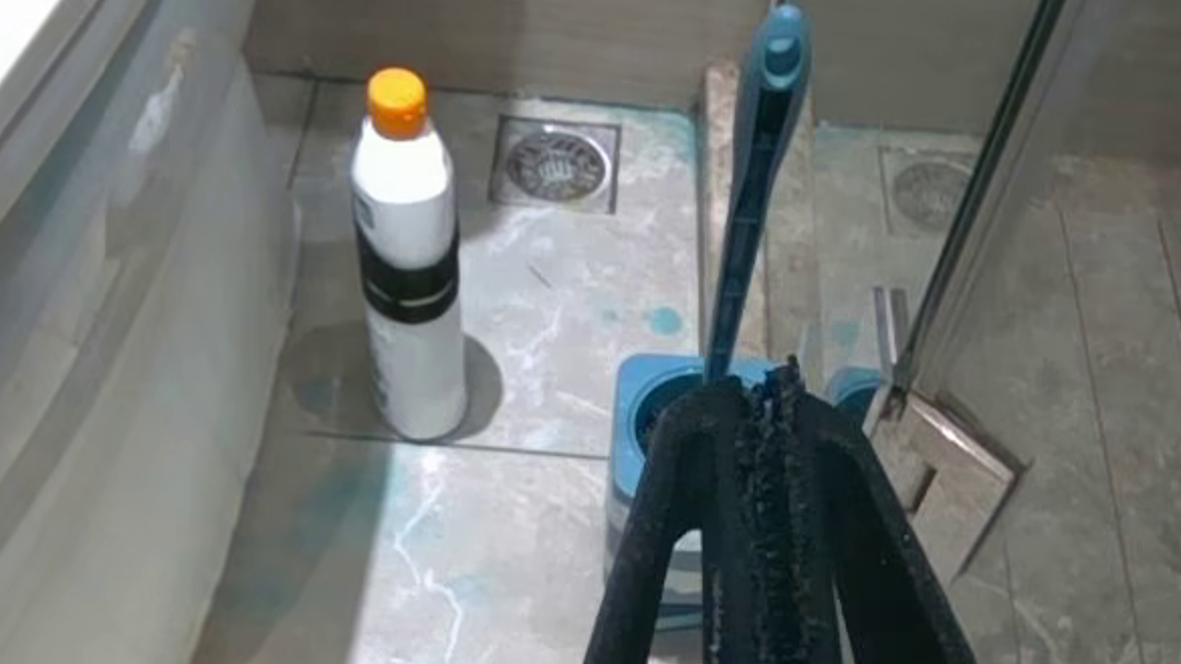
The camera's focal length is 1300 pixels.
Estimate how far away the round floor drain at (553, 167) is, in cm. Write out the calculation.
True span ≈ 8.5 cm
Edge pixels: (505, 167), (608, 167)
Apparent span = 608 - 505 = 103 px
Depth = focal length × true span / apparent span = 1300 × 8.5 / 103 = 107.3 cm
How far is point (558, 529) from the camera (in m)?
0.88
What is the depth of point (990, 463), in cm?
51.9
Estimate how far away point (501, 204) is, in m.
1.03
